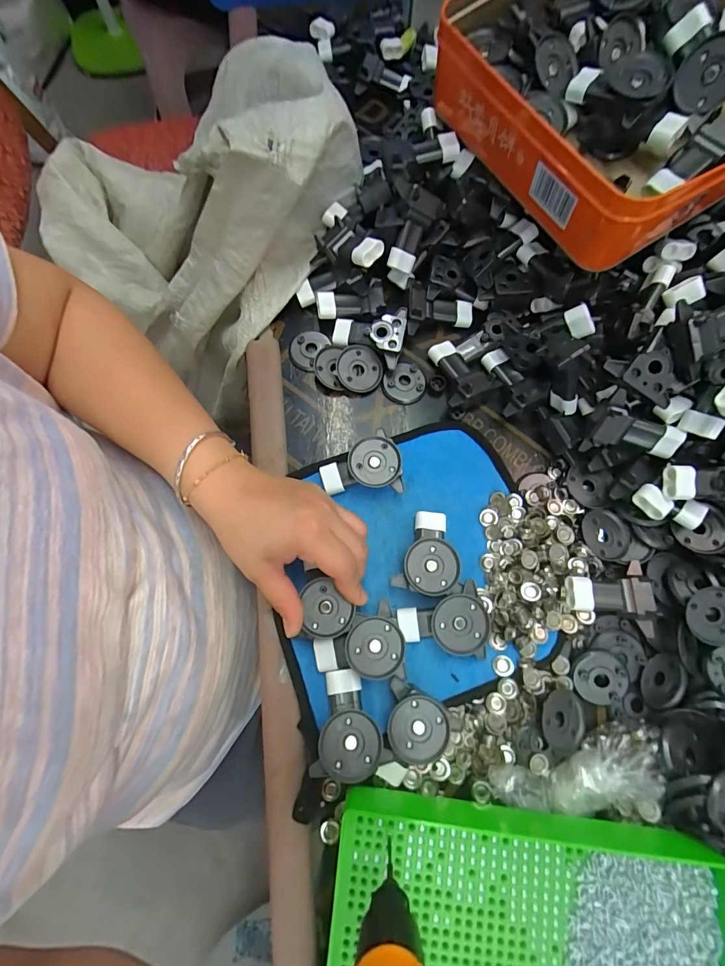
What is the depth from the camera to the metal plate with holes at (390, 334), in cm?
36.1
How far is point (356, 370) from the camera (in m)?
0.365
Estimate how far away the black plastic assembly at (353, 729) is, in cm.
27.8
